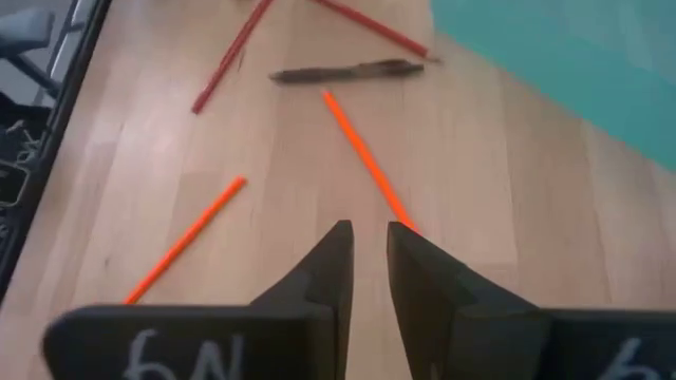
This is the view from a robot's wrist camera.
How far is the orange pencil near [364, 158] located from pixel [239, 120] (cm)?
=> 13.6 centimetres
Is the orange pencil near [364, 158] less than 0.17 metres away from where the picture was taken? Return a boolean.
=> False
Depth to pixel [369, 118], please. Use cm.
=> 28.7 centimetres
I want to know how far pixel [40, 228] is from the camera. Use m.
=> 0.366 metres
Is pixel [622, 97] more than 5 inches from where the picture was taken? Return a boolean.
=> True
